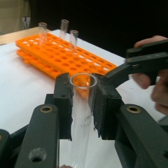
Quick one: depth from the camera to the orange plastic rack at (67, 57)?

14.1 inches, roughly.

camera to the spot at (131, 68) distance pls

Estimated at 7.8 inches.

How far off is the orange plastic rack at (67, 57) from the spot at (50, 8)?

~46.7 inches

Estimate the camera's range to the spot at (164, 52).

Maybe 7.8 inches.

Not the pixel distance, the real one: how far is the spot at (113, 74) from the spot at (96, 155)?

Straight line: 5.3 inches.

